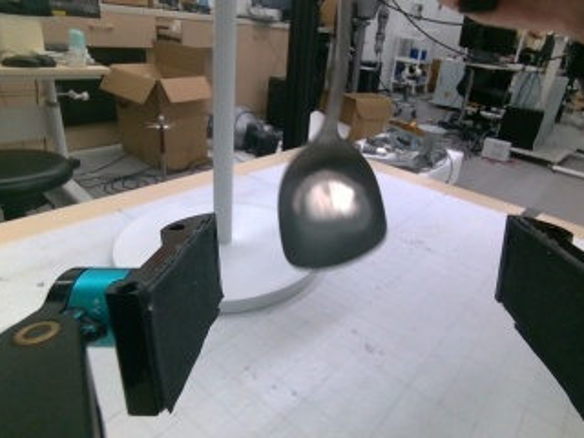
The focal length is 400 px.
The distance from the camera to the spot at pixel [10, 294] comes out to 13.5 inches.
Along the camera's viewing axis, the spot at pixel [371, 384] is 10.9 inches out.
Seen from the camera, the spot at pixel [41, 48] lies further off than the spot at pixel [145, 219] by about 43.9 inches.
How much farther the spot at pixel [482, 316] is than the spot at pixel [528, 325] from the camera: 10.3 inches.
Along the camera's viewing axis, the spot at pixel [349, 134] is 107.8 inches out.
